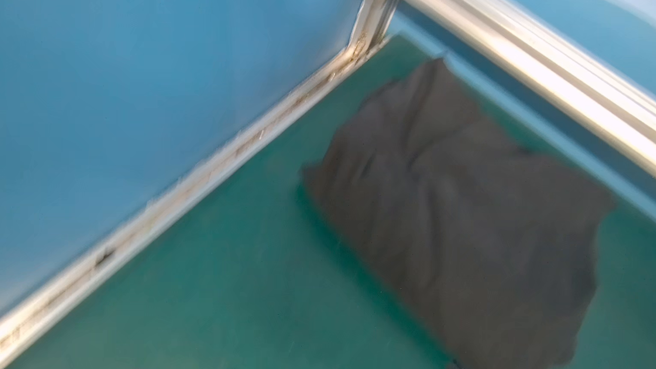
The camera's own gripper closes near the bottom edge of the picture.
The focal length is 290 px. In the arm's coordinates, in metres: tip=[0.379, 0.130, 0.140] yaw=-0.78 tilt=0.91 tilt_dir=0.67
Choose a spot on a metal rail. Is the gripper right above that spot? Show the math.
Metal rail: pixel (622, 114)
Spot straight below the gripper: (260, 352)
Error right in the image ≈ 0.314 m
Error up in the image ≈ 0.179 m
Image right, in the arm's axes = (cos(yaw), sin(yaw)) = (cos(-0.78), sin(-0.78)) = (0.711, -0.703)
Image up, in the arm's axes = (-sin(yaw), cos(yaw)) = (0.703, 0.711)
Move = error right × image right + error up × image up = 0.314 × (0.711, -0.703) + 0.179 × (0.703, 0.711) = (0.349, -0.093) m
New position = tip + move = (0.379, 0.130) + (0.349, -0.093) = (0.728, 0.037) m
Distance to move = √(0.349² + (-0.093)²) = 0.361 m
Lined up (within 0.02 m)? 0.361 ≥ 0.02, so no
